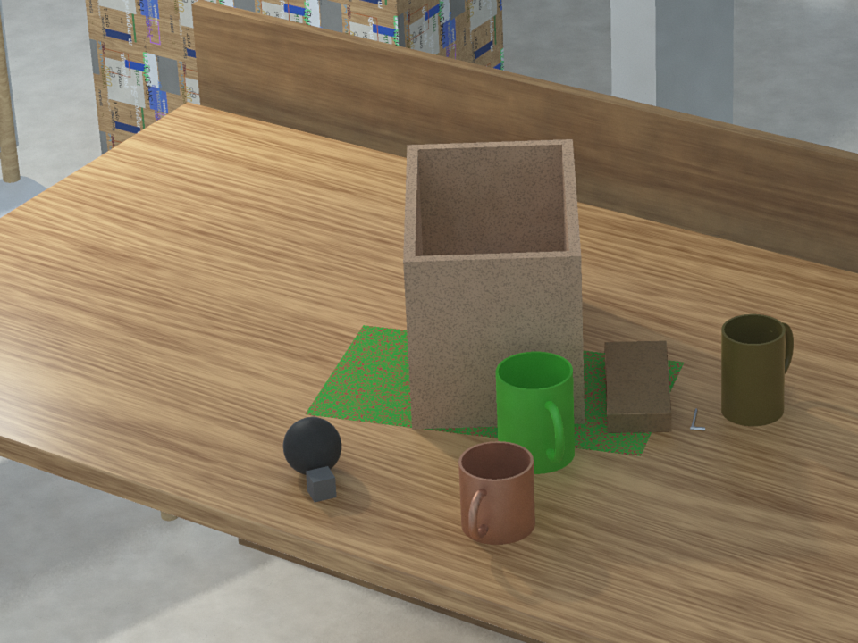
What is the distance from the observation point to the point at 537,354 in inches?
136.36

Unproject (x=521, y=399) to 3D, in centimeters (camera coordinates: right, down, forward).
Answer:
(10.3, 8.7, 339.9)

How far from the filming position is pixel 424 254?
3753 millimetres

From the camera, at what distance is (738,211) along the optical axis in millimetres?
3938

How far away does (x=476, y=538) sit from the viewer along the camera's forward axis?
328.8 cm

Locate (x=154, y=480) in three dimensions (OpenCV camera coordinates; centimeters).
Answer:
(-31.2, 18.1, 346.7)

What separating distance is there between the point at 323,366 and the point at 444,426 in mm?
211

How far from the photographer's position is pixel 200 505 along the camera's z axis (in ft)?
11.22

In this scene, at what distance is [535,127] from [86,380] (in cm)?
75.6

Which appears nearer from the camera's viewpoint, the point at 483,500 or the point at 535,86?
the point at 483,500

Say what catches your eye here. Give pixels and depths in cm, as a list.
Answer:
- cube [321,484]: 340.5 cm

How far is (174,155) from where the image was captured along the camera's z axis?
4200 millimetres

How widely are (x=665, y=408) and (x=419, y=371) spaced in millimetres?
285

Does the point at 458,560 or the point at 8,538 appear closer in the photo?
the point at 458,560

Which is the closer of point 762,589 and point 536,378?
point 762,589

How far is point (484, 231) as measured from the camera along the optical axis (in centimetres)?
373.7

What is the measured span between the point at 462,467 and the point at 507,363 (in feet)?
0.62

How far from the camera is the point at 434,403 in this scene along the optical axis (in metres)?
3.52
